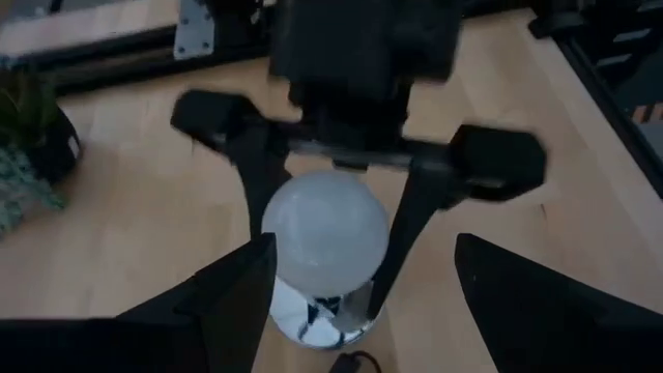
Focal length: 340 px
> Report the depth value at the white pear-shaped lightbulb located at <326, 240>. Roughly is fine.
137 millimeters
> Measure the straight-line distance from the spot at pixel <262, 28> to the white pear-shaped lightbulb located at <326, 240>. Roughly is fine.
356 millimeters
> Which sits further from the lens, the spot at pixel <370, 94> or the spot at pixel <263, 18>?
The spot at pixel <263, 18>
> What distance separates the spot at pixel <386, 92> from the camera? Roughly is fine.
117 millimeters
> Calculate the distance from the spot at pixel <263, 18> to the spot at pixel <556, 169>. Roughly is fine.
359 millimeters
